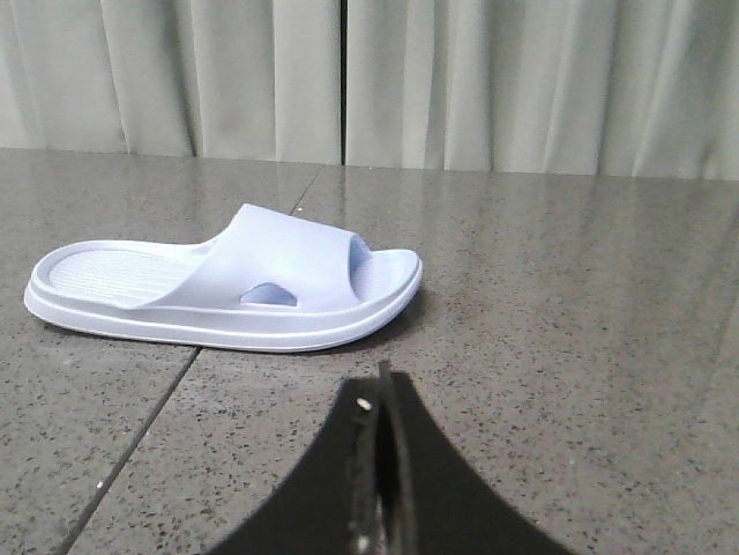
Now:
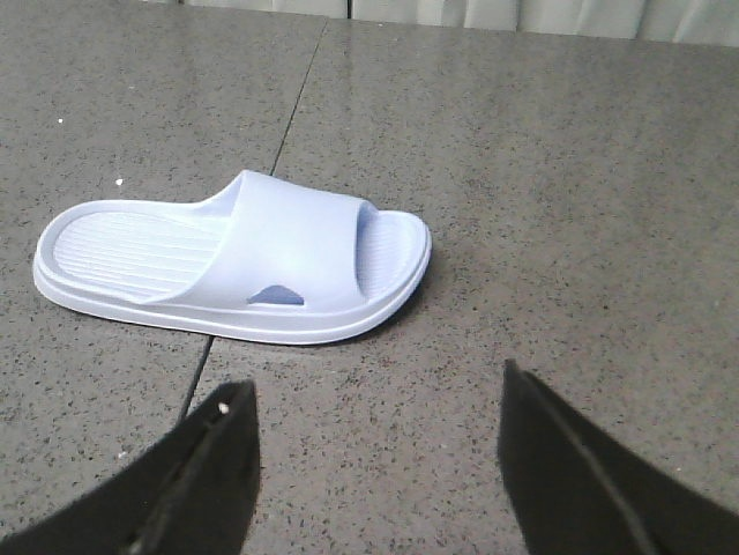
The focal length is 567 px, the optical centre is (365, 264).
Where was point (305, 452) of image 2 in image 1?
[294, 433]
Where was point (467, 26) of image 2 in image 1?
[446, 168]
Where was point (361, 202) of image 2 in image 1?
[353, 235]
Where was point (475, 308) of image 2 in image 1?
[471, 328]
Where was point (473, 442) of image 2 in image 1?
[480, 424]
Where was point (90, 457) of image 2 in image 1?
[52, 437]
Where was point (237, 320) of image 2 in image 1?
[226, 324]
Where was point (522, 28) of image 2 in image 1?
[495, 170]
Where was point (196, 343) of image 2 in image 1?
[182, 353]
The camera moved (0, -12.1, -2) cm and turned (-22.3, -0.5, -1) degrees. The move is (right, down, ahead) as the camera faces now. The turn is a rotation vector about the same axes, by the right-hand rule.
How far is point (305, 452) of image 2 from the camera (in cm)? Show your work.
Match in image 1: (294, 433)
Lens distortion: small
With the camera's turn undone = (294, 433) rotated by (22.3, 0.5, 1) degrees = (301, 206)
Parallax in y = 206 - 452 = -246 px
Pixels from centre = 206 - 264 = -58 px
Depth = (focal length × move down - pixels from centre × move ahead) / parallax = (567 × (-12.1) - (-58) × (-2)) / (-246) = (-6860.7 - 116) / (-246) = -6976.7 / (-246) = 28.4 cm
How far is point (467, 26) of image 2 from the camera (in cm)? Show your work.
Match in image 1: (446, 168)
Lens distortion: small
With the camera's turn undone = (446, 168) rotated by (22.3, 0.5, 1) degrees = (469, -88)
Parallax in y = -88 - 26 = -114 px
Pixels from centre = -88 - 264 = -352 px
Depth = (focal length × move down - pixels from centre × move ahead) / parallax = (567 × (-12.1) - (-352) × (-2)) / (-114) = (-6860.7 - 704) / (-114) = -7564.7 / (-114) = 66.4 cm
